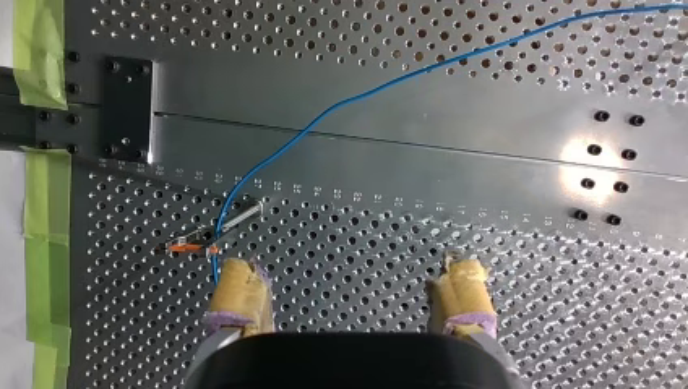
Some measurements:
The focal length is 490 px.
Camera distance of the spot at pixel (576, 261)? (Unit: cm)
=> 46.3 cm
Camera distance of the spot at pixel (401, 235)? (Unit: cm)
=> 47.6 cm
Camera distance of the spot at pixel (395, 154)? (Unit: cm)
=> 46.2 cm
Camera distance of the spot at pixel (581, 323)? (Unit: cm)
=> 47.4 cm
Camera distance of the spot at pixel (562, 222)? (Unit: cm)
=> 45.7 cm
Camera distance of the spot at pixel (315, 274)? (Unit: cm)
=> 49.1 cm
